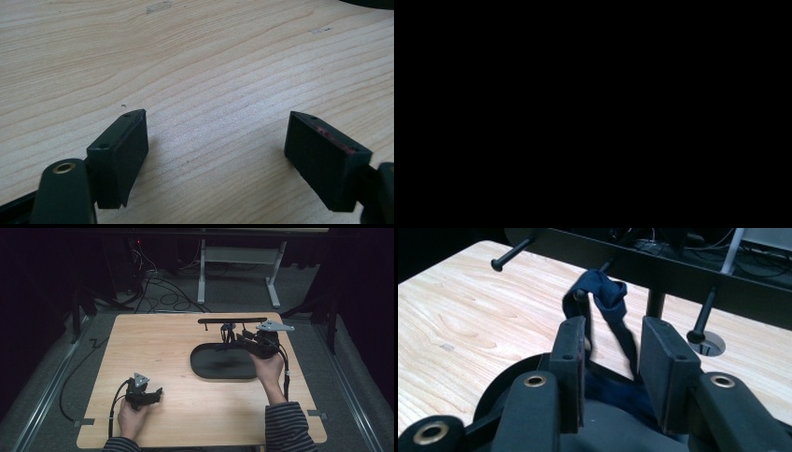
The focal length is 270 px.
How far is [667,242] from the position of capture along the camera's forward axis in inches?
69.11

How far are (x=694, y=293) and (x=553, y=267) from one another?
0.41 meters

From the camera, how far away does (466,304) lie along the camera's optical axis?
450 millimetres

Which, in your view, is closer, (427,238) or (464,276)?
(464,276)

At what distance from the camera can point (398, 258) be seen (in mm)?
1017

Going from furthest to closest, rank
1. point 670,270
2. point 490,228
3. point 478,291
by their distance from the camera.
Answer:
1. point 490,228
2. point 478,291
3. point 670,270

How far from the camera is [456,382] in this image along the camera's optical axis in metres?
0.34

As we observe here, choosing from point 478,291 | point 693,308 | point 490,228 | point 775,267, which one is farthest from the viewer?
point 775,267

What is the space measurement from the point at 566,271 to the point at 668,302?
0.20 metres

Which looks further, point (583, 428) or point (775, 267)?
point (775, 267)

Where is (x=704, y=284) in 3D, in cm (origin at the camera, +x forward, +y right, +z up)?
(15.4, 6.3, 3.2)

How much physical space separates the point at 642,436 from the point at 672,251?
165.0cm

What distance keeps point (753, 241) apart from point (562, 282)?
1.30m

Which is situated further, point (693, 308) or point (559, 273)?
point (559, 273)

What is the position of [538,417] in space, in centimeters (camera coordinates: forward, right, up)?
(6.0, -1.3, -1.8)

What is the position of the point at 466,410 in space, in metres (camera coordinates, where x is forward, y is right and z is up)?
(0.310, -0.151, -0.082)

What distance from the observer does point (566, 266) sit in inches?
20.59

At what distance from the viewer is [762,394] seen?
312 millimetres

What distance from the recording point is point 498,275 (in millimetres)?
512

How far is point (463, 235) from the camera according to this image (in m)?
1.25

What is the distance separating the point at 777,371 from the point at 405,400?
1.509ft

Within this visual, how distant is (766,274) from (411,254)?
1857mm

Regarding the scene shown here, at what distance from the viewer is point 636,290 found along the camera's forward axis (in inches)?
18.13
